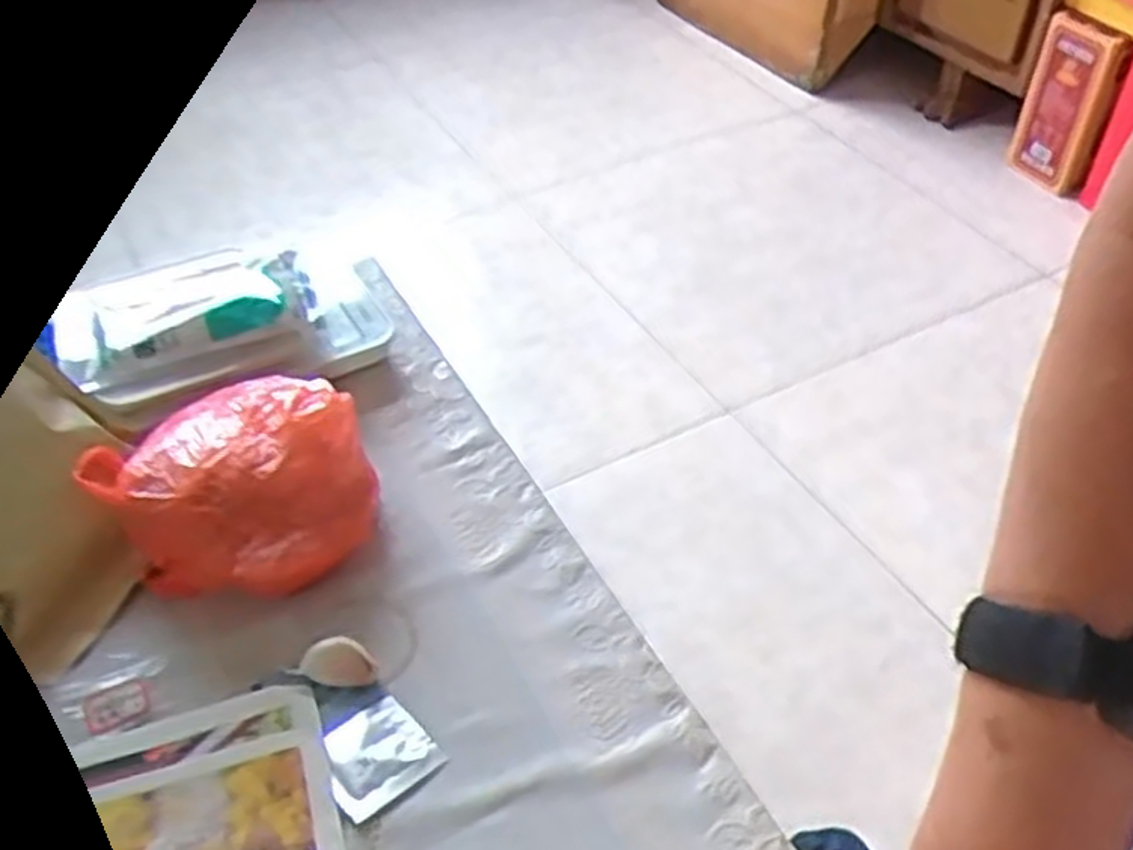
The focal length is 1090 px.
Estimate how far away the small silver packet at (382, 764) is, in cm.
49.6
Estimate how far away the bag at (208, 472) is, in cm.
57.5
